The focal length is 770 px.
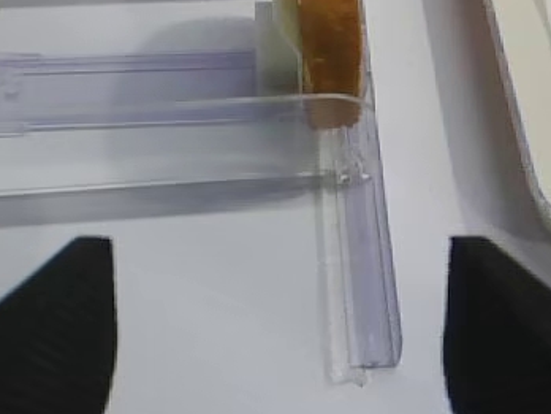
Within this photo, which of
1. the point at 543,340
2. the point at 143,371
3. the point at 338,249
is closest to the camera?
the point at 543,340

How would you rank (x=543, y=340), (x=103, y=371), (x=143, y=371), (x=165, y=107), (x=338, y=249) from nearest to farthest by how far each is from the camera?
(x=543, y=340) < (x=103, y=371) < (x=143, y=371) < (x=338, y=249) < (x=165, y=107)

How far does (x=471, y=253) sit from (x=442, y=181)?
20.7cm

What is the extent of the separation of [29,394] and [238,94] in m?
0.258

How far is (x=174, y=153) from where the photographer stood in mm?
322

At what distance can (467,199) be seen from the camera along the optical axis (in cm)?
30.9

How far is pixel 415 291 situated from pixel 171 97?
0.132 m

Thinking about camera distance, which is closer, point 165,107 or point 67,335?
point 67,335

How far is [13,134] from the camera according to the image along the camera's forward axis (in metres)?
0.329

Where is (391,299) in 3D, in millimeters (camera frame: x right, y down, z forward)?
(42, 33, 289)

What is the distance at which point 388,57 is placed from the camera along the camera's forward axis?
343 mm

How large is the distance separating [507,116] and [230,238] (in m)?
0.128

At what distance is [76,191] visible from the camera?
1.035ft

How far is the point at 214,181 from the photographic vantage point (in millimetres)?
316

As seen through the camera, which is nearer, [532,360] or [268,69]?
[532,360]

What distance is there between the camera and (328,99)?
27.2 centimetres

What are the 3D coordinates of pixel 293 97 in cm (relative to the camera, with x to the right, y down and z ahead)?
(0.7, -4.2, 29.8)

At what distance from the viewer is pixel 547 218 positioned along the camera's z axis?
285mm

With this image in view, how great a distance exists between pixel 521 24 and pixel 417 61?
5.3 cm

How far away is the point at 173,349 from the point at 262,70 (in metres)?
0.113

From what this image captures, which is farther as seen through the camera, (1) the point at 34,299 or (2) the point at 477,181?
(2) the point at 477,181

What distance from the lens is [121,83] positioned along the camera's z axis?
34.0 cm

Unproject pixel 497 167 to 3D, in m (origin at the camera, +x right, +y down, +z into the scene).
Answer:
(0.090, -0.016, 0.315)
